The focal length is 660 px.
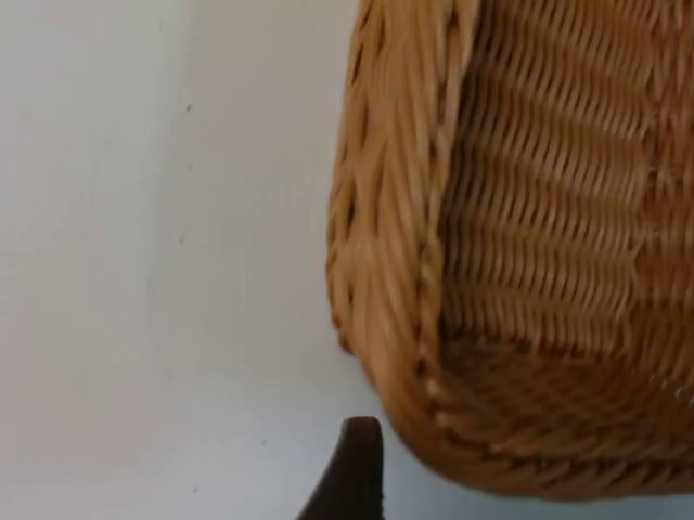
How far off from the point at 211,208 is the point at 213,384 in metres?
0.05

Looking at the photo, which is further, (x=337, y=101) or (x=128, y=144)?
(x=337, y=101)

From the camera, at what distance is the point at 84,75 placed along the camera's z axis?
0.16 meters

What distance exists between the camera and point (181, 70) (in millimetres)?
173

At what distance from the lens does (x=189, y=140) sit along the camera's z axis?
174 mm

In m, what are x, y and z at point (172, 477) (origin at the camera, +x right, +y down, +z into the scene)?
(-0.046, 0.054, 0.175)

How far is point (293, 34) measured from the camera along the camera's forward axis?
7.52 inches

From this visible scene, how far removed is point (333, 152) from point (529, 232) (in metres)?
0.08

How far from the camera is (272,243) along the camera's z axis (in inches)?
7.35

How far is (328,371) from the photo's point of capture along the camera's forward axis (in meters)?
0.20

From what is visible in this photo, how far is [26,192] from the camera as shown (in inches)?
6.17

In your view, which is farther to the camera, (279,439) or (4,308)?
(279,439)

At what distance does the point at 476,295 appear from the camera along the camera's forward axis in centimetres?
21.3

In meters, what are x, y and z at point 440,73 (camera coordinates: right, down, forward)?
(0.019, -0.043, 0.144)

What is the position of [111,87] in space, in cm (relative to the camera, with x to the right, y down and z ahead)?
(-5.9, -4.5, 16.5)

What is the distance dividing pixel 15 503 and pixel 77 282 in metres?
0.05

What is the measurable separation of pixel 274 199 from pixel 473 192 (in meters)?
0.07

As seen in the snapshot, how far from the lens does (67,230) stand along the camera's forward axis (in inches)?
6.33

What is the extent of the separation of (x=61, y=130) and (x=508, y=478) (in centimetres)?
13.3

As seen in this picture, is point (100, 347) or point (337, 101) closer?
point (100, 347)

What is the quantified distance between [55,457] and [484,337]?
4.97 inches
